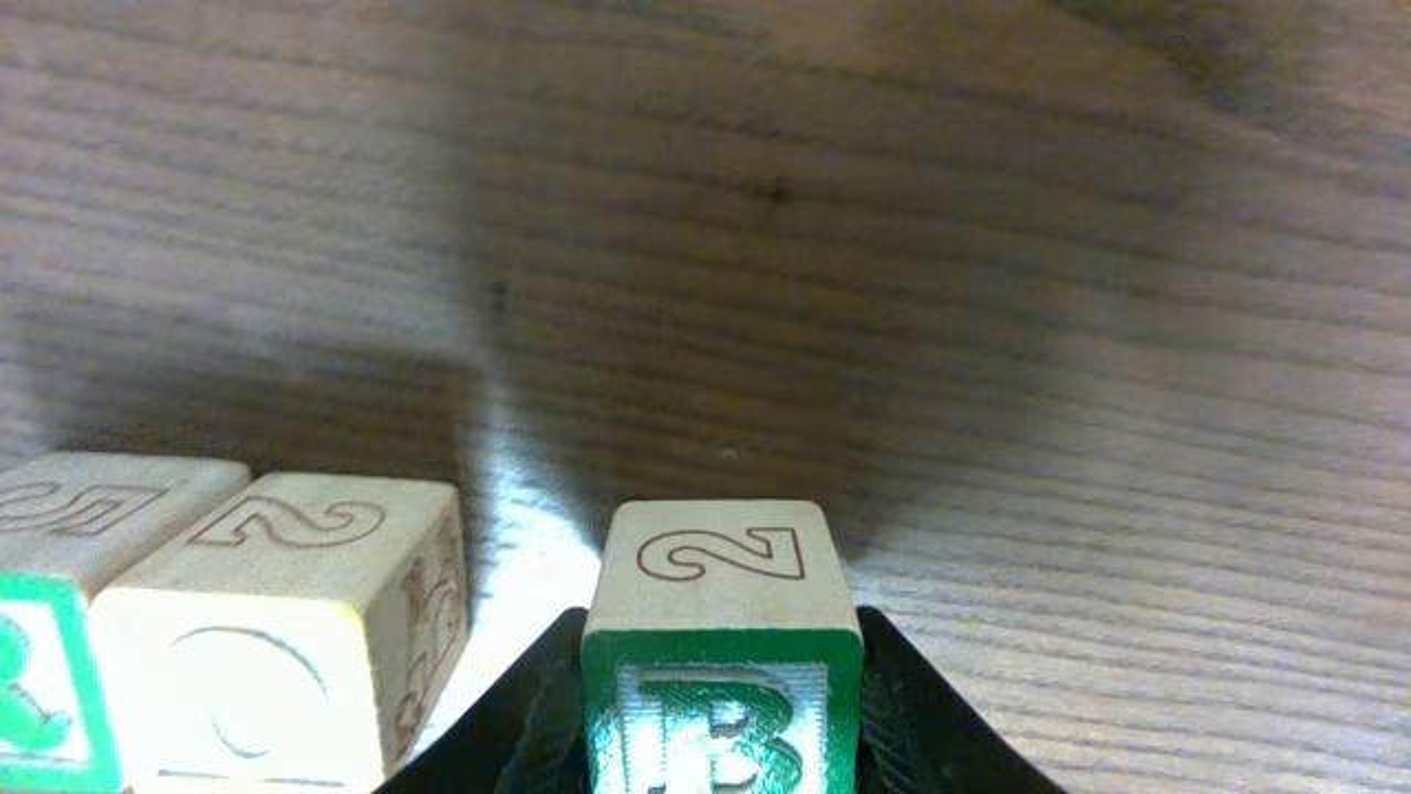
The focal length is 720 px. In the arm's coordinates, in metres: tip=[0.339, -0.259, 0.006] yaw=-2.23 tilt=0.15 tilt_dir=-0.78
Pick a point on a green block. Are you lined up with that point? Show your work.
Green block: pixel (56, 735)
Where the gripper would land: (704, 651)
Gap right in the picture ≈ -0.074 m
Gap up in the picture ≈ -0.001 m
Picture right, in the arm's axes = (cos(yaw), sin(yaw)) = (cos(-2.23), sin(-2.23)) = (-0.612, -0.790)
Picture up, in the arm's axes = (-sin(yaw), cos(yaw)) = (0.790, -0.612)
Move = gap right × picture right + gap up × picture up = -0.074 × (-0.612, -0.790) + (-0.001) × (0.790, -0.612) = (0.044, 0.059) m
Goal = tip + move = (0.339, -0.259) + (0.044, 0.059) = (0.383, -0.200) m
Distance to move = √(0.044² + 0.059²) = 0.074 m
Lined up (within 0.02 m)? 0.074 ≥ 0.02, so no
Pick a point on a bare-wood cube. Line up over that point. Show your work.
Bare-wood cube: pixel (281, 627)
Where the gripper would land: (704, 651)
Gap right in the picture ≈ -0.046 m
Gap up in the picture ≈ 0.014 m
Picture right, in the arm's axes = (cos(yaw), sin(yaw)) = (cos(-2.23), sin(-2.23)) = (-0.612, -0.790)
Picture up, in the arm's axes = (-sin(yaw), cos(yaw)) = (0.790, -0.612)
Move = gap right × picture right + gap up × picture up = -0.046 × (-0.612, -0.790) + 0.014 × (0.790, -0.612) = (0.039, 0.028) m
Goal = tip + move = (0.339, -0.259) + (0.039, 0.028) = (0.378, -0.231) m
Distance to move = √(0.039² + 0.028²) = 0.048 m
Already lined up (within 0.02 m)? 0.048 ≥ 0.02, so no
